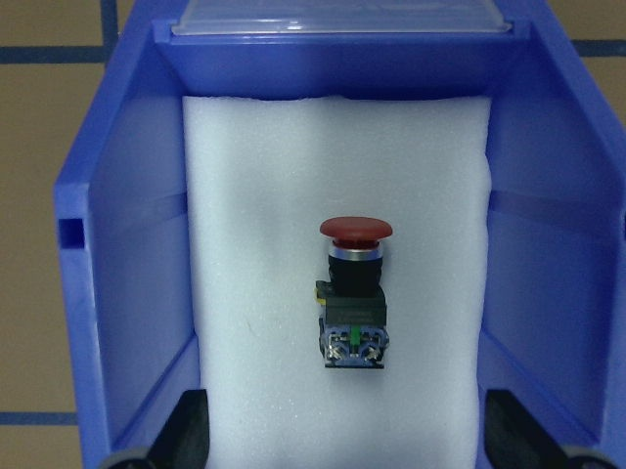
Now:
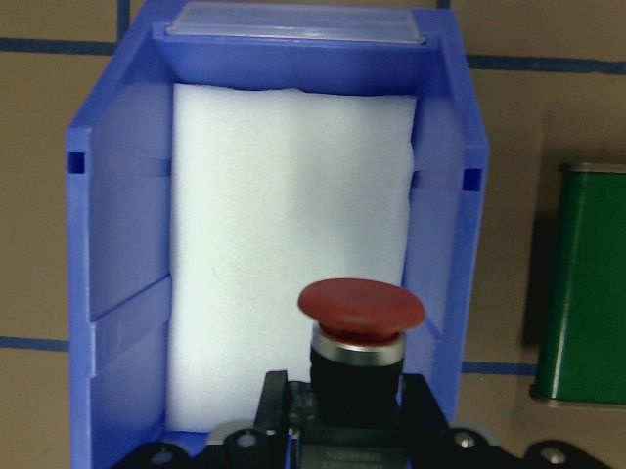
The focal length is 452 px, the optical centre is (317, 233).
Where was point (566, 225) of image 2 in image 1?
out of view
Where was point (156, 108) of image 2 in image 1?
[166, 134]
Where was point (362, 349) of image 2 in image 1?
moved
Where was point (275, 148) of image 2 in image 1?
[317, 170]
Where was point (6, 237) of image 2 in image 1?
out of view
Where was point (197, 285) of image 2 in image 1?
[229, 345]
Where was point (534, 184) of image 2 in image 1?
out of view
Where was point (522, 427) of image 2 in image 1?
out of view
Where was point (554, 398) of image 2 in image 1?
out of view
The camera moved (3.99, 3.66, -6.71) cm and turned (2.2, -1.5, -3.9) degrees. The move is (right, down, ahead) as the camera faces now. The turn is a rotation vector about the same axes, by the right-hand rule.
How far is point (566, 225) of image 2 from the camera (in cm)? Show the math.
Same point in image 1: out of view, so can't triangulate
Estimated depth ~ 28.6 cm
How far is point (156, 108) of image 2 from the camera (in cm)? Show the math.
Same point in image 1: (166, 134)
Lens distortion: small
With the camera's turn undone = (166, 134) rotated by (-2.2, 1.5, 3.9) degrees = (187, 143)
Disparity in y = 143 - 108 = 35 px
Pixels from centre = 143 - 233 = -90 px
Depth = (focal length * move down - pixels from centre * move ahead) / disparity = (452 * 3.66 - (-90) * (-6.71)) / 35 = (1654.32 - 603.9) / 35 = 1050.42 / 35 = 30.0 cm
